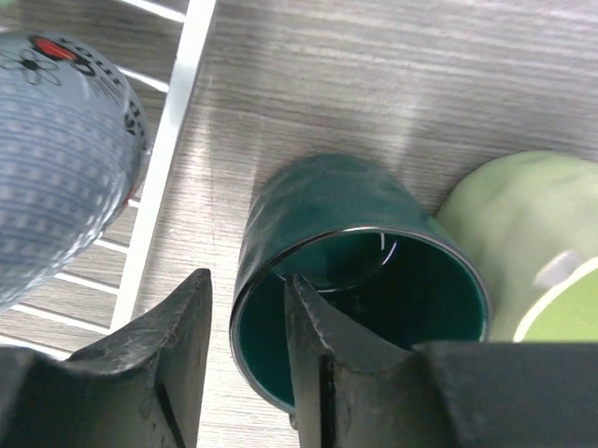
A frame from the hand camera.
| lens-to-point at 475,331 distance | 14.7 cm |
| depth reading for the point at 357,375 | 5.0 cm |
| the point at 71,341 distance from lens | 24.0 cm |
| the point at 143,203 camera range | 12.9 cm |
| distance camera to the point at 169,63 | 17.3 cm |
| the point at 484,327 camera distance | 14.3 cm |
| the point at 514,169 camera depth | 18.4 cm |
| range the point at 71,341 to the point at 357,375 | 24.9 cm |
